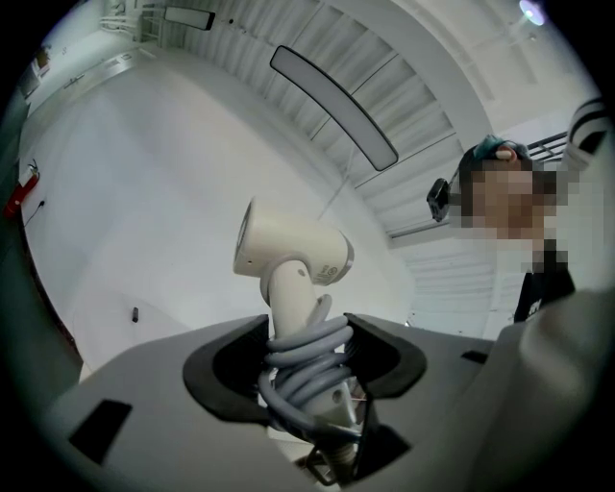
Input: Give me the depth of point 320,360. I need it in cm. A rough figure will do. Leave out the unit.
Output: 7
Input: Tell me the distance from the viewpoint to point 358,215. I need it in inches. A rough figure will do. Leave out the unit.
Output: 63
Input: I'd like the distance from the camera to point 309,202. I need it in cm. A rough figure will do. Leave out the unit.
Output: 128
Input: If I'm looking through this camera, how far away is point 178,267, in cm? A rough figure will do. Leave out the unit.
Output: 68
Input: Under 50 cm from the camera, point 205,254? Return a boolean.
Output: false
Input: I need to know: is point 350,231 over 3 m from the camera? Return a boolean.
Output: false
